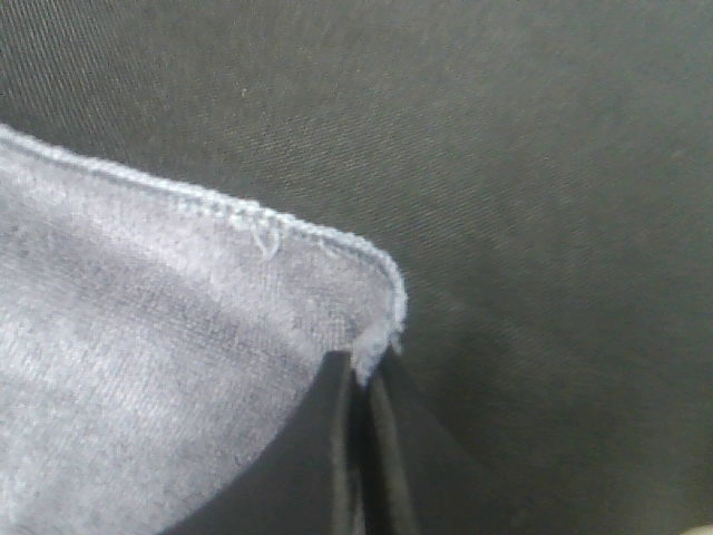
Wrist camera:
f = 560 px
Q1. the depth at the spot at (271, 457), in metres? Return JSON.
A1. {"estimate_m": 0.077}

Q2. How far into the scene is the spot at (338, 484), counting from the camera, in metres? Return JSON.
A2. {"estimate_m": 0.070}

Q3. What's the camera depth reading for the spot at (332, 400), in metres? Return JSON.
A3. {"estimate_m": 0.093}

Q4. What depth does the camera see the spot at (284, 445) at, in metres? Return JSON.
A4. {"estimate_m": 0.080}

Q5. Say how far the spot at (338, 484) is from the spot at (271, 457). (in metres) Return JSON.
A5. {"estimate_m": 0.012}

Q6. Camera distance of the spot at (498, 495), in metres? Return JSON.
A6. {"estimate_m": 0.069}

